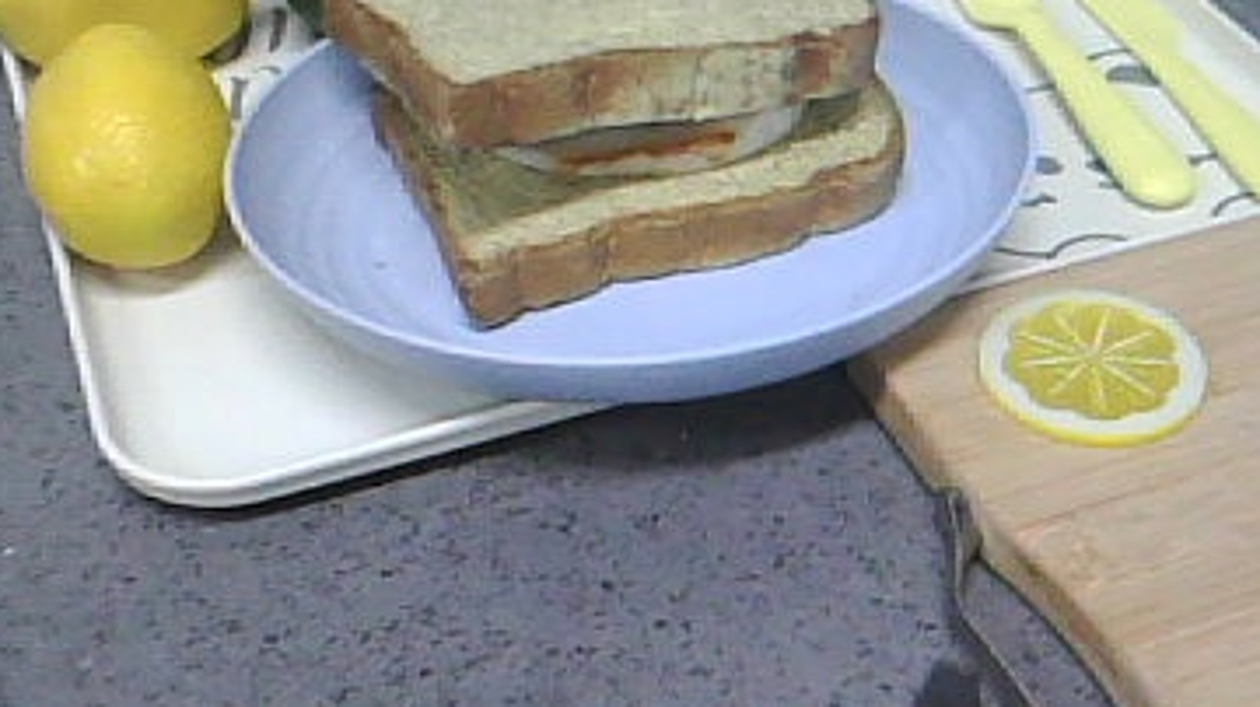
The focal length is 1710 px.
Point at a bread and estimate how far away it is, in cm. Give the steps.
Pixel: (533, 239)
Opposite edges: (420, 208), (889, 198)
Apparent size = sqrt((889 - 420)**2 + (208 - 198)**2) = 469 px
Actual size ~ 13.1 cm
Depth = focal length * actual size / apparent size = 1710 * 13.1 / 469 = 47.8 cm
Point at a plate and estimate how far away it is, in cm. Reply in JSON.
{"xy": [330, 218], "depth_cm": 49.3}
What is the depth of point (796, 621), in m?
0.404
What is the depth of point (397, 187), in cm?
51.1
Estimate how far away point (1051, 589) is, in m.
0.391
